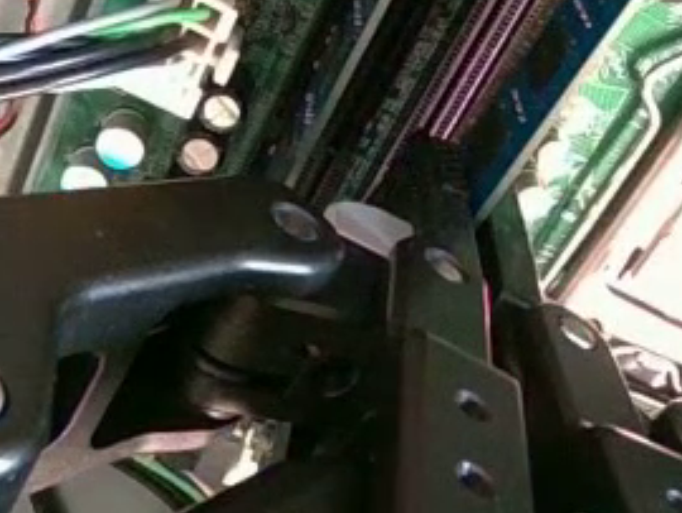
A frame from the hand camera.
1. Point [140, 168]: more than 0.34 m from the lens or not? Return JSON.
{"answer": false}
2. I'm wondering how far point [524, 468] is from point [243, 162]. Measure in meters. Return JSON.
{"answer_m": 0.089}
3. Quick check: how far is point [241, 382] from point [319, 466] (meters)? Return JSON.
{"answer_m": 0.024}
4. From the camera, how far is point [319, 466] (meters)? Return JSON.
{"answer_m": 0.092}
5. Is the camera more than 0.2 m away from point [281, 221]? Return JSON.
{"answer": false}
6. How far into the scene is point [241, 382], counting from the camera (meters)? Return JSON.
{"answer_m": 0.114}
